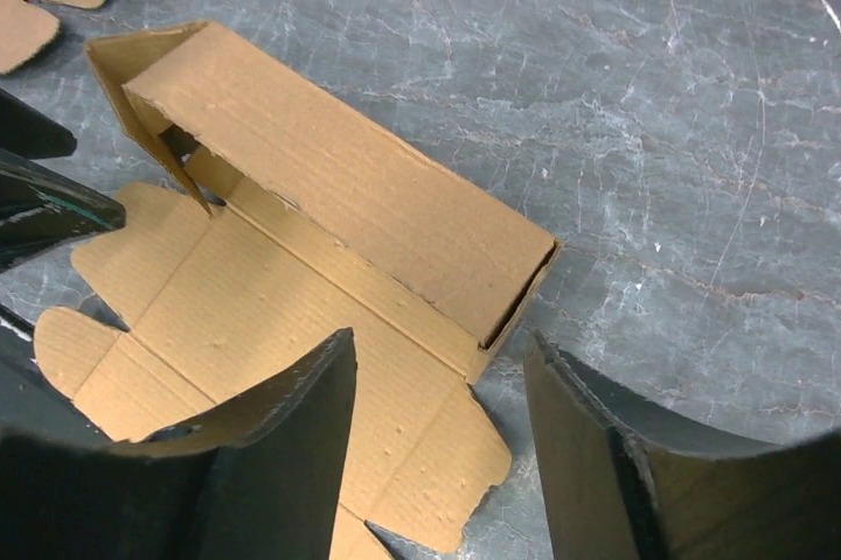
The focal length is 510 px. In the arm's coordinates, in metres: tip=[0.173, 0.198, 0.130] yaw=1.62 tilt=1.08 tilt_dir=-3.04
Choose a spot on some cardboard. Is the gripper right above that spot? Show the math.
Cardboard: at (355, 239)
Spot straight below the gripper: (463, 356)
Error right in the picture ~ -0.032 m
Error up in the picture ~ 0.037 m
Picture right, in the arm's axes = (cos(yaw), sin(yaw)) = (cos(1.62), sin(1.62)) = (-0.049, 0.999)
Picture up, in the arm's axes = (-sin(yaw), cos(yaw)) = (-0.999, -0.049)
Move = error right * picture right + error up * picture up = -0.032 * (-0.049, 0.999) + 0.037 * (-0.999, -0.049) = (-0.035, -0.034) m
New position = tip + move = (0.173, 0.198) + (-0.035, -0.034) = (0.138, 0.164) m
Length of the move = sqrt((-0.035)**2 + (-0.034)**2) = 0.049 m
Lined up (within 0.02 m)? 0.049 >= 0.02, so no
